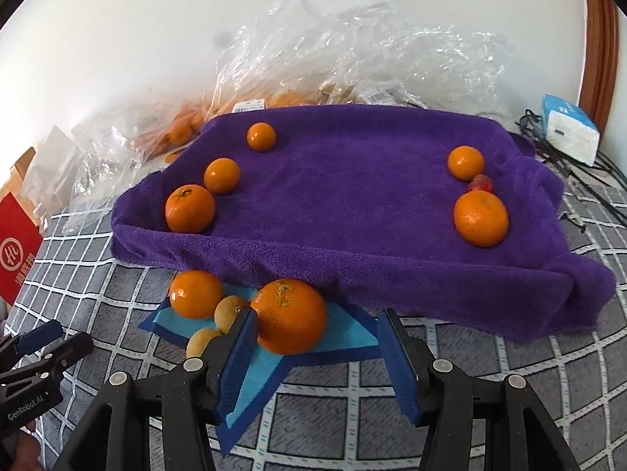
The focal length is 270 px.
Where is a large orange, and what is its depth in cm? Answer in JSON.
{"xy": [290, 317], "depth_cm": 11.8}
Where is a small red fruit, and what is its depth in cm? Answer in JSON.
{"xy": [480, 183], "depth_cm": 17.3}
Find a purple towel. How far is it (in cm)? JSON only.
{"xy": [355, 193], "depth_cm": 20.9}
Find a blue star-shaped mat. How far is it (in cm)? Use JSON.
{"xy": [265, 366], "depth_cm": 13.4}
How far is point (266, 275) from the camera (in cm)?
14.8
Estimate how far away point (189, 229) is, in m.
0.18
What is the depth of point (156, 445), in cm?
9.7
